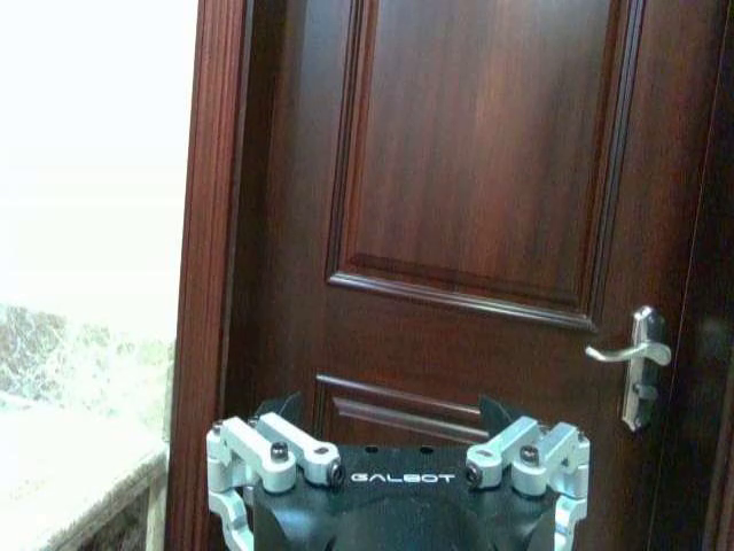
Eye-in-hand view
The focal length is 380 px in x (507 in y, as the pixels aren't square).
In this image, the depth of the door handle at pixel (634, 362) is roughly 56 cm.
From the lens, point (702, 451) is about 50 cm away.
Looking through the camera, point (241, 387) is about 59 cm away.
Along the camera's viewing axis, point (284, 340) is 63 cm out.
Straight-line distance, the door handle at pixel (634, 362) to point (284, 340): 55 cm.
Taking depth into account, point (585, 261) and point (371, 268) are 33 cm apart.
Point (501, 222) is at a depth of 59 cm.
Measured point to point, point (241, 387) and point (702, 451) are 66 cm apart.
